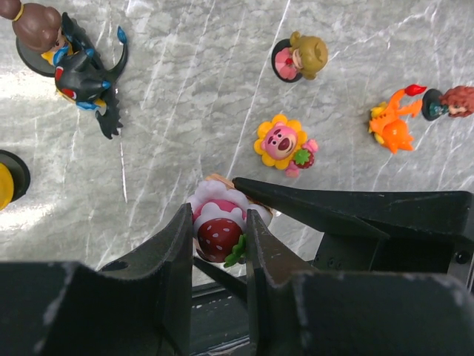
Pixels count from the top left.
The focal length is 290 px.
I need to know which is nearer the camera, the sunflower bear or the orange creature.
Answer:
The sunflower bear, by the look of it.
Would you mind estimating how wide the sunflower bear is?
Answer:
Approximately 5.5 cm.
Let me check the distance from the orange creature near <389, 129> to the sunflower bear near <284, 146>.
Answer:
15.5 cm
